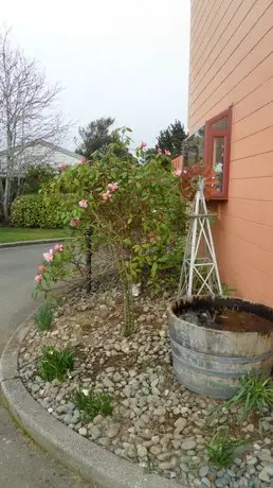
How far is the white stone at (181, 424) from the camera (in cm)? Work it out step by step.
Edge pixels: (184, 418), (175, 432)
Actual size ≈ 10.0 cm
Size in the image = √((184 - 175)² + (432 - 418)²) = 17 px
Focal length ≈ 380 px
Distance = focal length × actual size / size in the image = 380 × 10.0 / 17 = 223.5 cm
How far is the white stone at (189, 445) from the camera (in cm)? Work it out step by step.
Edge pixels: (181, 445), (195, 445)
Actual size ≈ 8.3 cm
Size in the image = 195 - 181 = 14 px
Distance = focal length × actual size / size in the image = 380 × 8.3 / 14 = 225.3 cm
